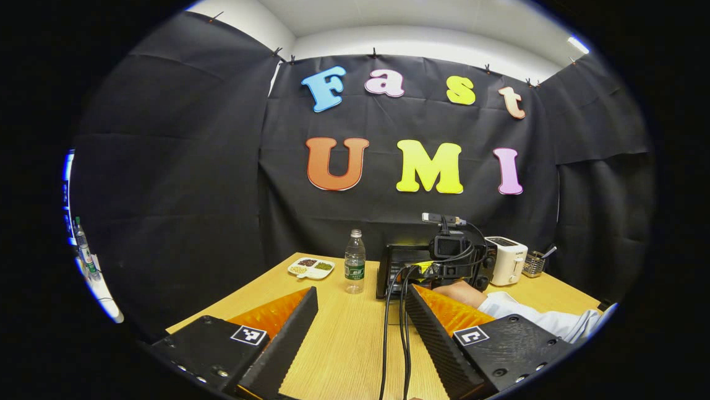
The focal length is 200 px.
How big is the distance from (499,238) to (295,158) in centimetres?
98.3

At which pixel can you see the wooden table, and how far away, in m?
(342, 347), 0.279 m

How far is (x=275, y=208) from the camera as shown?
940 millimetres

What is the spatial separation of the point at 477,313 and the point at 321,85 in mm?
1203

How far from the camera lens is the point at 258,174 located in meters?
0.909

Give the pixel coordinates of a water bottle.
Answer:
(354, 262)

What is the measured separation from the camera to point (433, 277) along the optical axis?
31.9 cm

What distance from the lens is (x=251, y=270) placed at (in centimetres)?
83.0

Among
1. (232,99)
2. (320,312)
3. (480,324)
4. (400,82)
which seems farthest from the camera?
(400,82)

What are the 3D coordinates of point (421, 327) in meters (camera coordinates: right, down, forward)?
(0.041, 0.091, 0.094)

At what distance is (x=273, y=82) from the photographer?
2.930 ft

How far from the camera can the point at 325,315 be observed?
15.53 inches

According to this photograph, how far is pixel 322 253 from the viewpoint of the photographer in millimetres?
920

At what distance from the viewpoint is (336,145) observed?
92.8 centimetres

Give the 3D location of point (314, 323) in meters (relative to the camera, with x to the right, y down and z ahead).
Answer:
(-0.096, 0.314, 0.357)

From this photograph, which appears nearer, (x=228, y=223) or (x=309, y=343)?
(x=309, y=343)

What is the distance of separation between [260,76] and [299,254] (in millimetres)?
1065

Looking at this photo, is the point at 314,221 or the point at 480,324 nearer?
the point at 480,324

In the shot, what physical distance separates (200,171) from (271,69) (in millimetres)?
770

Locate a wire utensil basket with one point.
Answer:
[534,263]

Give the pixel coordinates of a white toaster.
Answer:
(508, 260)

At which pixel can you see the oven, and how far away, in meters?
(396, 262), 0.470 meters
